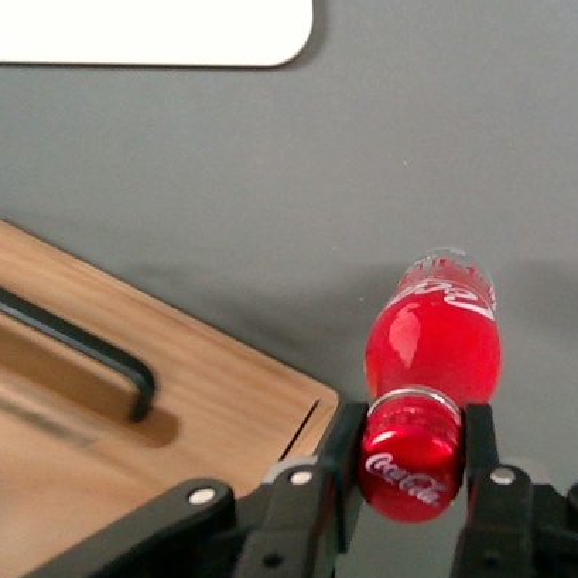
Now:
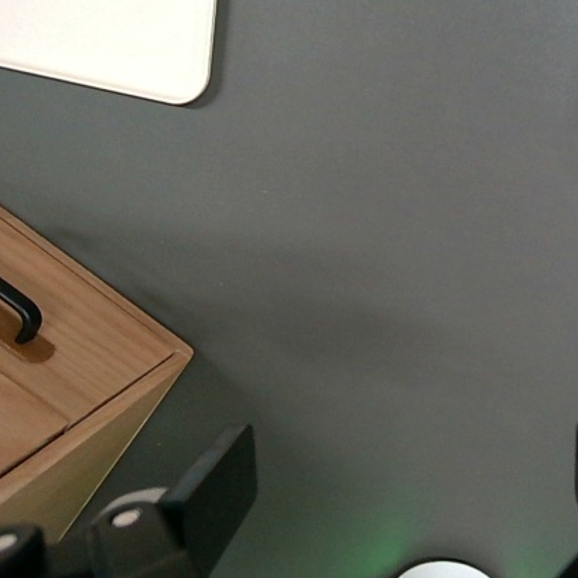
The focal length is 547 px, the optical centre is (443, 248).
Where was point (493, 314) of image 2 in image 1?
out of view
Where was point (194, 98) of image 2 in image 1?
[296, 54]
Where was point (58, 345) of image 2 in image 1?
[182, 416]
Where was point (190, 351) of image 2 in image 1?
[333, 394]
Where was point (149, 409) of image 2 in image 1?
hidden
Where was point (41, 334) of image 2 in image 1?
[156, 404]
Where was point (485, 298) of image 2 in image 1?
out of view
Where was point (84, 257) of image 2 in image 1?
[176, 297]
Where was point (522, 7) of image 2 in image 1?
out of view
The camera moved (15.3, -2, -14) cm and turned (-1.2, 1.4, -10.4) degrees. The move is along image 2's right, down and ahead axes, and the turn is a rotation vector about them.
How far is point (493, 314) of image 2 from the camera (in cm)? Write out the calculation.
In image 1: out of view, so can't triangulate
Depth ≈ 55.9 cm
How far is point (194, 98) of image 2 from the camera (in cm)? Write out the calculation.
In image 1: (296, 54)
Lens distortion: small
Corrected for the turn = (296, 54) rotated by (1.2, -1.4, 10.4) degrees = (320, 15)
Disparity in x = 320 − 194 = 126 px
Pixels from centre = 320 − 443 = -123 px
Depth = (focal length × move right − pixels from centre × move ahead) / disparity = (547 × 15.3 − (-123) × (-14)) / 126 = (8369.1 − 1722) / 126 = 6647.1 / 126 = 52.8 cm
